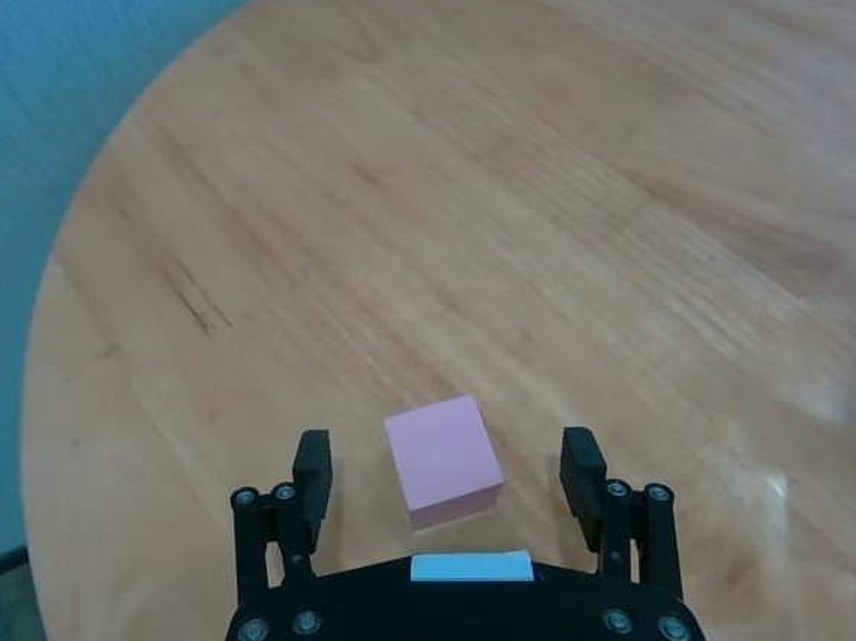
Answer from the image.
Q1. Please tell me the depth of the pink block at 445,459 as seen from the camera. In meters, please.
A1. The distance between the lens and the pink block at 445,459 is 0.176 m.

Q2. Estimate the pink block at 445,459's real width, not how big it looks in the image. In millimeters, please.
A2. The physical width of the pink block at 445,459 comes out to 29 mm.

